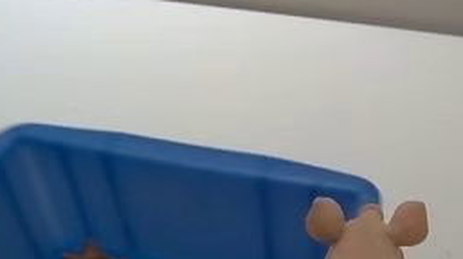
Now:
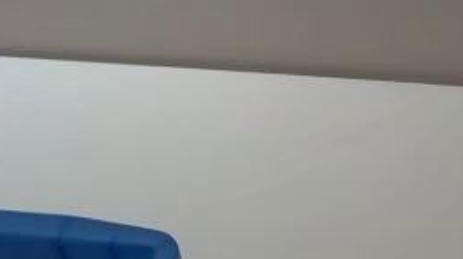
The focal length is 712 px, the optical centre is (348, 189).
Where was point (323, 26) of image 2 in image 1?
out of view
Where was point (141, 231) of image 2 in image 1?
[341, 176]
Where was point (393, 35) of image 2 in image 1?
out of view
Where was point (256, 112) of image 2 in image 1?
[406, 68]
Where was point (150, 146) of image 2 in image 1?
[303, 95]
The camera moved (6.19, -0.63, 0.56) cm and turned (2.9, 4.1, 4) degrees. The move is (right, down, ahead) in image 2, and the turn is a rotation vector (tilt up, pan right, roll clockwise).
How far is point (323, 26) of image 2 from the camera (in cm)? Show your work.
In image 1: out of view, so can't triangulate
Estimated depth ≈ 50.2 cm
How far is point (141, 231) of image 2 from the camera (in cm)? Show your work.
In image 1: (341, 176)
Lens distortion: small
Without the rotation = (341, 176) rotated by (-2.9, -4.1, -4) degrees = (290, 214)
Shift in x = 290 − 141 = 149 px
Pixels from centre = 290 − 348 = -58 px
Depth = (focal length × move right − pixels from centre × move ahead) ÷ shift = (712 × 6.19 − (-58) × 0.56) ÷ 149 = (4407.28 − (-32.48)) ÷ 149 = 4439.76 ÷ 149 = 29.8 cm
